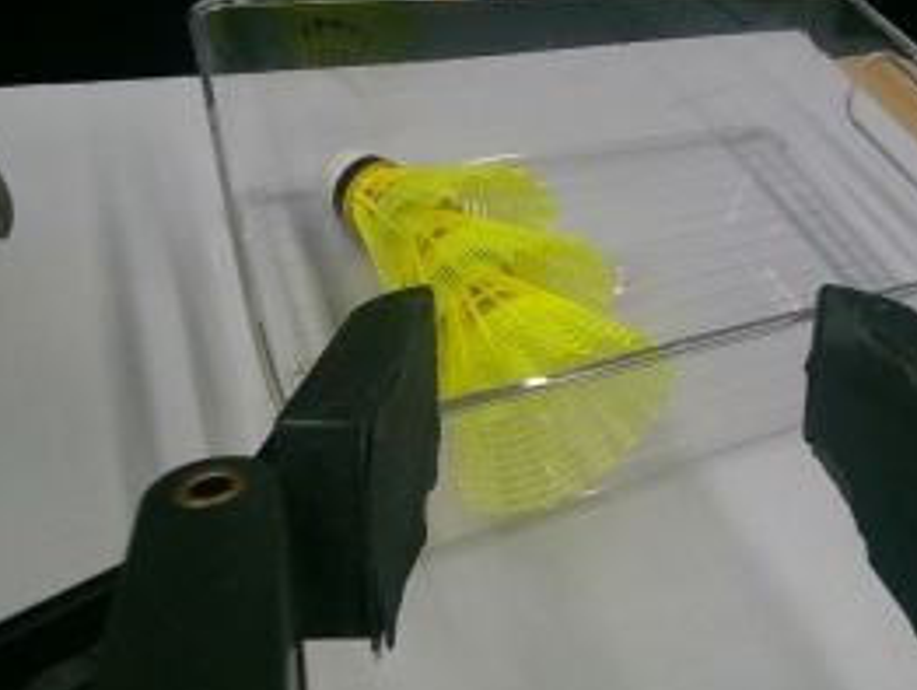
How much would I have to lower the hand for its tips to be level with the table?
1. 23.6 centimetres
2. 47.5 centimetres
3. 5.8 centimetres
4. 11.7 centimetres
4
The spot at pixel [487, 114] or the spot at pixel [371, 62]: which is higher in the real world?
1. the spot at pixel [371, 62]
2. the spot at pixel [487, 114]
1
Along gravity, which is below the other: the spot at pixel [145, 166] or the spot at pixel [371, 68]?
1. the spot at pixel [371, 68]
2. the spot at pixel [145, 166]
2
